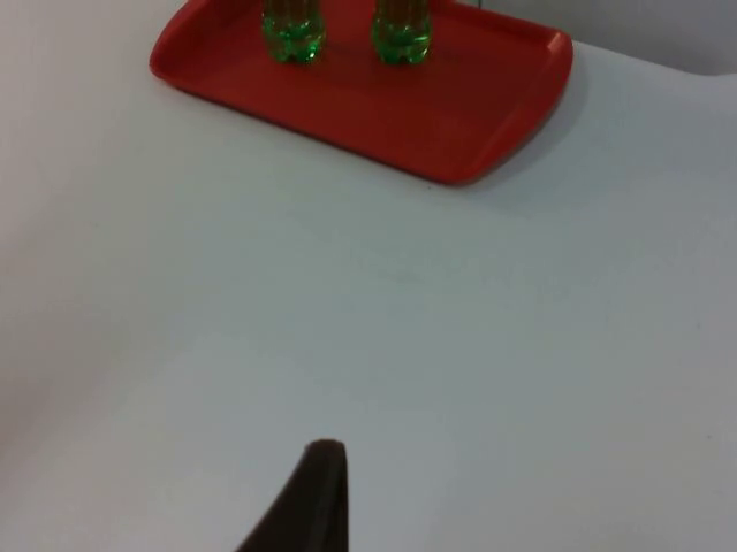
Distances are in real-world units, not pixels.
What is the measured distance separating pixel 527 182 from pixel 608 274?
11.4 cm

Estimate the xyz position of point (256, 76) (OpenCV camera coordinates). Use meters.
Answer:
(-0.108, -0.215, 0.688)

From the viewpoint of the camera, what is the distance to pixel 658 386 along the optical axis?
460 mm

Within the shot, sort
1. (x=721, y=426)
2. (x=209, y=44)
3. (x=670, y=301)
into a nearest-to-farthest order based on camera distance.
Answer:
(x=721, y=426) → (x=670, y=301) → (x=209, y=44)

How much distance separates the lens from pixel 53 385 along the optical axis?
18.41 inches

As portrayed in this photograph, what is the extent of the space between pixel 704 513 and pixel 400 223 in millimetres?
292

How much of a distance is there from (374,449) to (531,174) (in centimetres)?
29.1

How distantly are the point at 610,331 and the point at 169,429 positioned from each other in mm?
303

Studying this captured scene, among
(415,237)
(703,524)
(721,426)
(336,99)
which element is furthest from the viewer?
(336,99)

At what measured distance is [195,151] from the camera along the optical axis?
62.2 centimetres

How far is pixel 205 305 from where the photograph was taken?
0.510 meters

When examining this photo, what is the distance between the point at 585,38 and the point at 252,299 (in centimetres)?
48.6

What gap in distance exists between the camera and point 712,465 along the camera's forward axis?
42.5 centimetres

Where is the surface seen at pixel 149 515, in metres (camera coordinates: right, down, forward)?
(-0.126, 0.127, 0.409)

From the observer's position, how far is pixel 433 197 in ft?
1.909

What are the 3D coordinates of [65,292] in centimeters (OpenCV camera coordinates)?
(-22.2, -0.2, 51.9)

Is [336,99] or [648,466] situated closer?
[648,466]

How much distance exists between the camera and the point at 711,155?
609 mm

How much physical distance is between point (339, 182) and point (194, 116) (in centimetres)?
16.5

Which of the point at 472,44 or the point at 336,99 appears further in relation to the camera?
the point at 472,44

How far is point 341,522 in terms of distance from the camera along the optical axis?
95 millimetres

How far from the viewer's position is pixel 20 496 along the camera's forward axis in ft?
1.372

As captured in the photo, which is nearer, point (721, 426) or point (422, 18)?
point (721, 426)
